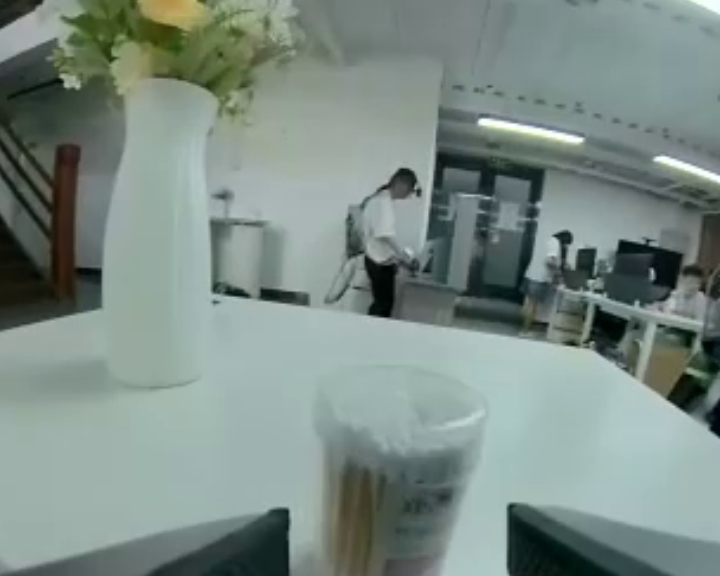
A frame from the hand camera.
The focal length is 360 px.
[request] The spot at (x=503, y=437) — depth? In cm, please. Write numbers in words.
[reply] Twenty-four centimetres.
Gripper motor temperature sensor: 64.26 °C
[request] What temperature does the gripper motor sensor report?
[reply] The gripper motor sensor reports a temperature of 64.26 °C.
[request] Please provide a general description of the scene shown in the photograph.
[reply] The photograph shows an indoor workspace in which a white table occupies the foreground, bearing a flower vase and a clear container of thin sticks. Behind the table, several people are present in a room with pale walls, desks, monitors and bright ceiling lights. Part of a staircase is visible on the left side.
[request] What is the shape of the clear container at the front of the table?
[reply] Roughly cylindrical
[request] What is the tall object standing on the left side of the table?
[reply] It is a white vase holding flowers.
